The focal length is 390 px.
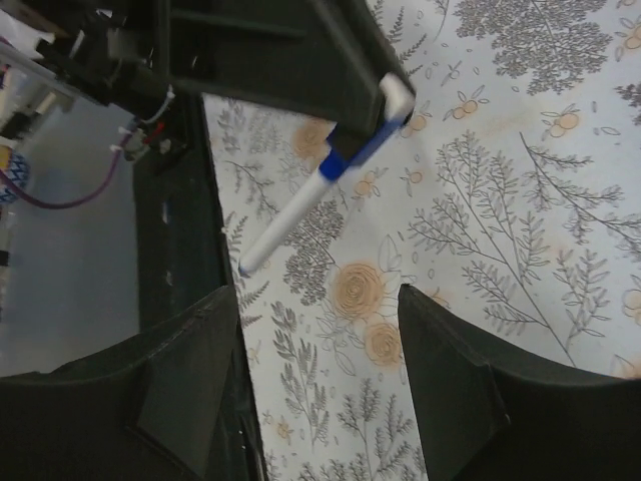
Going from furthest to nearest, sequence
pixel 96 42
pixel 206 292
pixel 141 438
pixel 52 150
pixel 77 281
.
pixel 52 150
pixel 77 281
pixel 96 42
pixel 206 292
pixel 141 438

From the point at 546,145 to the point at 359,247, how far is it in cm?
13.2

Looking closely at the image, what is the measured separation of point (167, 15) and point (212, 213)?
10.66 inches

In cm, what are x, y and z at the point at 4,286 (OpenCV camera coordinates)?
(-54.9, 7.1, 67.5)

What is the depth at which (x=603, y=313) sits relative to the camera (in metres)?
0.191

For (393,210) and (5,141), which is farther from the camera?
(5,141)

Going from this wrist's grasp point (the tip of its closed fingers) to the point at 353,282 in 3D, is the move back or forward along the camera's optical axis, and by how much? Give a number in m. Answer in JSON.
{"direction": "forward", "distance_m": 0.127}

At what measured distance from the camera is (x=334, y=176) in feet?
0.447

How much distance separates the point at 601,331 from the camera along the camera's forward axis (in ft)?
0.620

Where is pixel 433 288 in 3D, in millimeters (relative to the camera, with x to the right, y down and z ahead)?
(69, 27, 243)

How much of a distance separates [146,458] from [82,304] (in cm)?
49.8

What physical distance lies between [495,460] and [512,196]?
0.630 ft

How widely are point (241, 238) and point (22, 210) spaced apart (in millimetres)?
618

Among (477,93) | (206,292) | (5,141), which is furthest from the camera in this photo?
(5,141)

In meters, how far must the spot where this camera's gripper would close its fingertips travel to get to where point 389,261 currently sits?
0.126

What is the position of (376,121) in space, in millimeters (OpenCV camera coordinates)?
(16, -36, 114)

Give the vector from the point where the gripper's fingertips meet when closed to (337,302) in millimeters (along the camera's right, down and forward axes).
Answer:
(13, 21, 130)

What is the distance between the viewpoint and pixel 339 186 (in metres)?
0.308

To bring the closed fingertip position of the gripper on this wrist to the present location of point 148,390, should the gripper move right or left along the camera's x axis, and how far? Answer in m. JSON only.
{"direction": "left", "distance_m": 0.032}

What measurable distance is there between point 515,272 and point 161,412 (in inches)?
7.81

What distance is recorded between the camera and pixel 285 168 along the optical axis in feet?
1.142

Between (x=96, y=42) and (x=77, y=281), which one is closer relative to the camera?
(x=96, y=42)

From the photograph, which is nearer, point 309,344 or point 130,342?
point 130,342

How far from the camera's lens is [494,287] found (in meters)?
0.223

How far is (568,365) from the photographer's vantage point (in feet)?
0.632

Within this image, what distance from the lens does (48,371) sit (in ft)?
1.624

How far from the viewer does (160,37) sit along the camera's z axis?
133 mm
